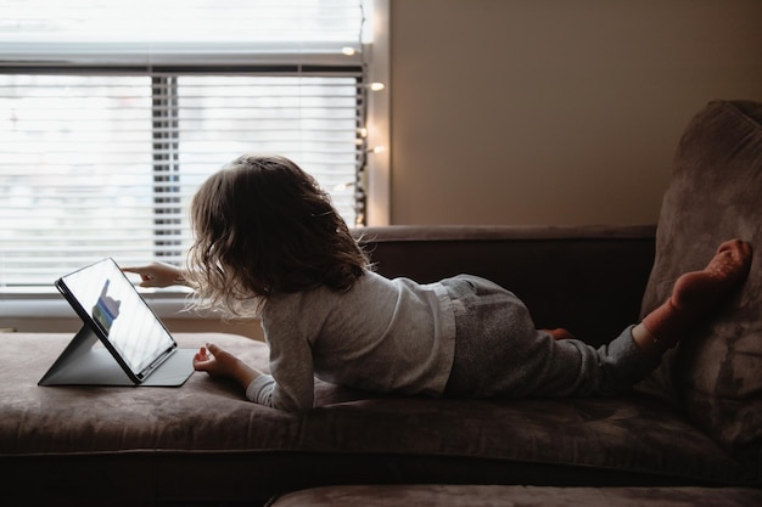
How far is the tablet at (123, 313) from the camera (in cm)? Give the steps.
Edge pixels: (79, 268), (154, 368)
True size ≈ 28.1 cm
Size in pixels = √((154 - 79)² + (368 - 268)²) = 125 px
Focal length ≈ 700 px
Distance from the camera = focal length · true size / size in pixels = 700 · 28.1 / 125 = 157.4 cm
